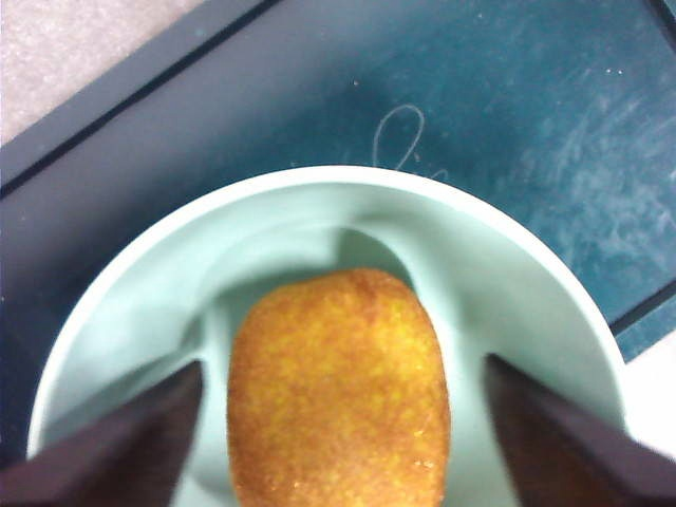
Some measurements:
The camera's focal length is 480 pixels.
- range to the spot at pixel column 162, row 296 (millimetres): 117
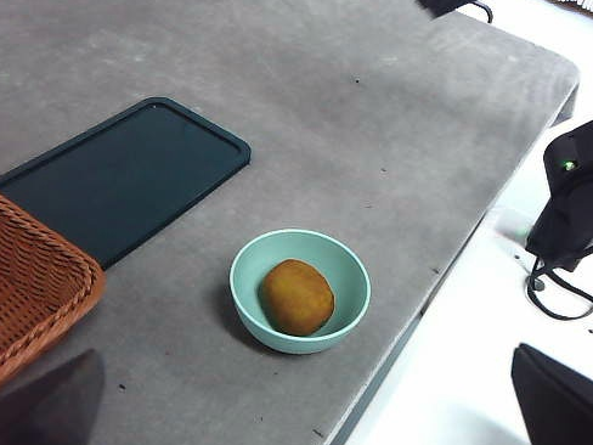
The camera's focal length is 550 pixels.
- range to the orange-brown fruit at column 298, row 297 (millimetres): 466
